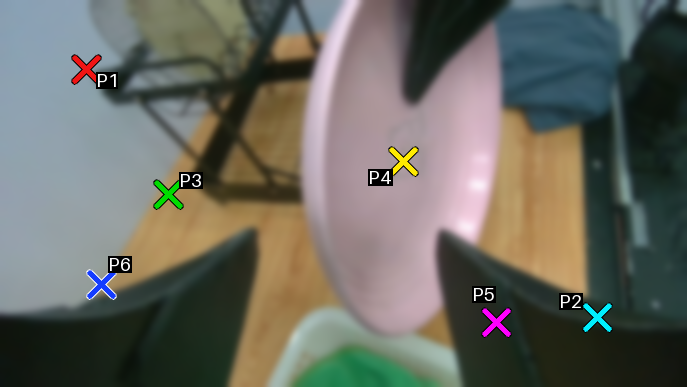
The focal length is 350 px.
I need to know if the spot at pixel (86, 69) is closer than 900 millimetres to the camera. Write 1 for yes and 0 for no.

1

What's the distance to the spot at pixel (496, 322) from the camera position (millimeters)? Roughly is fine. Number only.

88

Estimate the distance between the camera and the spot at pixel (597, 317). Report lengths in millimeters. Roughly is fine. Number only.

61

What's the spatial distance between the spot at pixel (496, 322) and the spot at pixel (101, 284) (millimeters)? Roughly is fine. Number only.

684

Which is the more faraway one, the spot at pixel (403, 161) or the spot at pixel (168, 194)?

spot at pixel (168, 194)

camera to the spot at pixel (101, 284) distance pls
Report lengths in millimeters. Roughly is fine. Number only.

585

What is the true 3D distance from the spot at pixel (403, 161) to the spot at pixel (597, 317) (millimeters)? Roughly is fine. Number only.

145

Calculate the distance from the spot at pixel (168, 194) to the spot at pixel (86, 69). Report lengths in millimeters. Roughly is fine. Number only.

237

